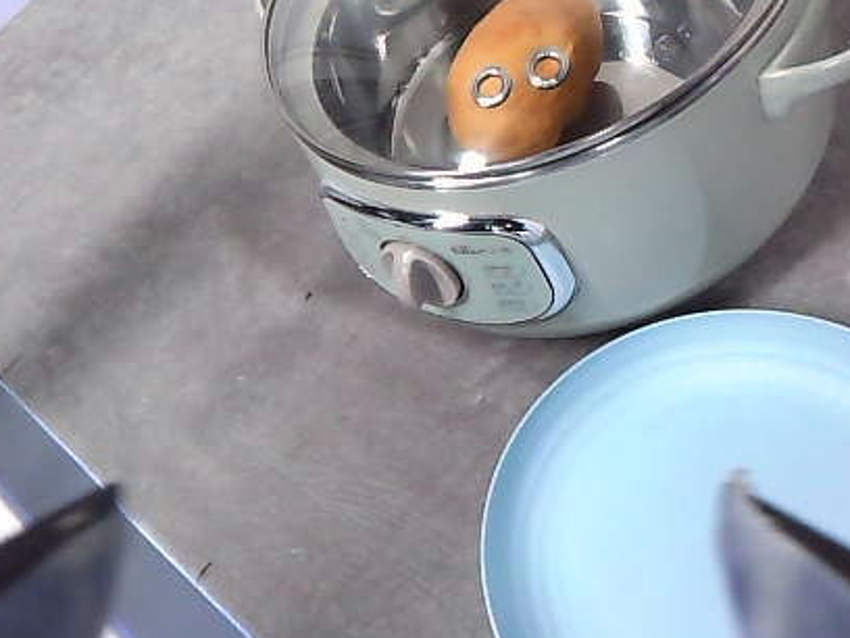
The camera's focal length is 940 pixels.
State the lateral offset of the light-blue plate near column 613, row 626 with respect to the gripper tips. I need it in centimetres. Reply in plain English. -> The sideways correction needed to align the end effector with the light-blue plate near column 613, row 626 is 7.7 cm right.
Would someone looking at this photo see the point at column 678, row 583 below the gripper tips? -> Yes.
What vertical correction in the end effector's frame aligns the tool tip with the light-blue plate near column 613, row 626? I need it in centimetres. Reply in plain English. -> The up/down move of the end effector in its own frame that lines it up with the light-blue plate near column 613, row 626 is 17.9 cm down.
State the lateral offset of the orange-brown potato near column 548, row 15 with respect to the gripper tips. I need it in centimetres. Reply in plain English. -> The sideways correction needed to align the end effector with the orange-brown potato near column 548, row 15 is 5.7 cm right.
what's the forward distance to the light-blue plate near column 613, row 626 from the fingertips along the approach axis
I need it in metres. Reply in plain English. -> The gripper's remaining advance to be level with the light-blue plate near column 613, row 626 is 0.196 m.
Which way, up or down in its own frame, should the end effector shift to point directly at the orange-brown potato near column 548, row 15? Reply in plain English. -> In the tool frame, pointing straight at the orange-brown potato near column 548, row 15 requires the gripper to move up.
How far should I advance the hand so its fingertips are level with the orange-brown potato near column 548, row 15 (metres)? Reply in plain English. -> The approach depth from the fingertips to the orange-brown potato near column 548, row 15 is about 0.333 m.
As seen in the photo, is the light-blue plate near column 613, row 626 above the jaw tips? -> No.
